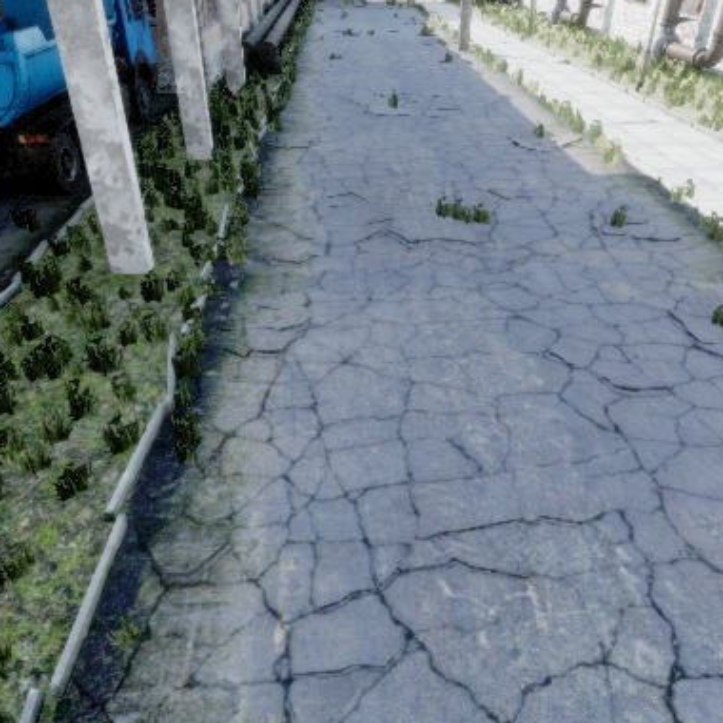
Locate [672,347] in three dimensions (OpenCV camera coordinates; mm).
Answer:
(4018, -221, 7948)

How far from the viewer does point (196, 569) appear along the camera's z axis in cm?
523

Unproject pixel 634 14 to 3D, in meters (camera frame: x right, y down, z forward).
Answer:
(13.35, -17.04, 28.36)

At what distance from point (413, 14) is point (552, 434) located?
43.8m

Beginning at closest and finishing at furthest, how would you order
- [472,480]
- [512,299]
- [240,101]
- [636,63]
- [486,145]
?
1. [472,480]
2. [512,299]
3. [486,145]
4. [240,101]
5. [636,63]

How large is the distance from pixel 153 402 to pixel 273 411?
55.9 inches

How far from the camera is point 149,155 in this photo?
46.5 feet

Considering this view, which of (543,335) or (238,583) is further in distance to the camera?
(543,335)

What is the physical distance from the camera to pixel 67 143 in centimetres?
1220

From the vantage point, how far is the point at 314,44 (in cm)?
2999

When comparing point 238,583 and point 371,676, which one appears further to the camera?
point 238,583

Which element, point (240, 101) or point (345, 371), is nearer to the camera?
point (345, 371)

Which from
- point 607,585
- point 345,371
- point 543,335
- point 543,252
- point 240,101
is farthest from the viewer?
point 240,101

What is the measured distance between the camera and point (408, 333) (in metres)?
8.22

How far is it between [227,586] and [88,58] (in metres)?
6.90

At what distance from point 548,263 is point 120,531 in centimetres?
744

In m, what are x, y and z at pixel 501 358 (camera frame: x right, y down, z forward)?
(1.76, -0.07, 7.76)

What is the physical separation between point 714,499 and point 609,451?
0.98 metres

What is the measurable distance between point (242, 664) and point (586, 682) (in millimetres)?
2480

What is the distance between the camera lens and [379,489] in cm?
604

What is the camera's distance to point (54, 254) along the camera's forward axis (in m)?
10.1

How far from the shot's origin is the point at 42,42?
10913 mm

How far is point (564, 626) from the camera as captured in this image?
16.2ft
